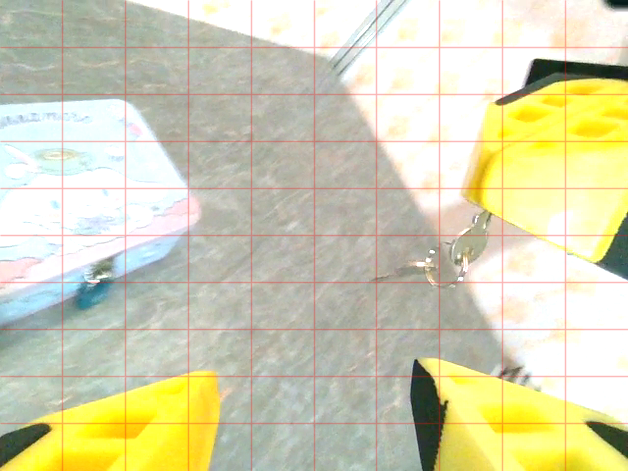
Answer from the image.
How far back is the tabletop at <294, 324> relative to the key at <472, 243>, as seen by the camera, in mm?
312mm behind.
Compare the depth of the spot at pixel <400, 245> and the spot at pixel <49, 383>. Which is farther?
The spot at pixel <400, 245> is farther.
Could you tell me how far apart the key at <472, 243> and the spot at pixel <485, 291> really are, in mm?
Close to 701mm.
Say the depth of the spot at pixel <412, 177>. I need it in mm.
Looks like 810mm.
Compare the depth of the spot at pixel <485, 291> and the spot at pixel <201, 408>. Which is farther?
I'd go with the spot at pixel <485, 291>.
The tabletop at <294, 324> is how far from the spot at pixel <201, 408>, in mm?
About 353mm apart.
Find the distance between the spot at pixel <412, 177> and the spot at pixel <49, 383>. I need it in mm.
Approximately 711mm.
